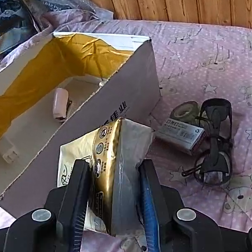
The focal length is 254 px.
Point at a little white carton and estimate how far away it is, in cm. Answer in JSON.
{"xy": [180, 137], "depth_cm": 34.1}
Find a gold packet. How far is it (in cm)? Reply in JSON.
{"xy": [112, 159], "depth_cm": 10.6}
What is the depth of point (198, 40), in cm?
56.4
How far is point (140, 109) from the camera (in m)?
0.39
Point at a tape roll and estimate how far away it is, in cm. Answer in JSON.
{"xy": [185, 110], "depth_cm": 39.1}
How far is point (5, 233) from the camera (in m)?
0.07
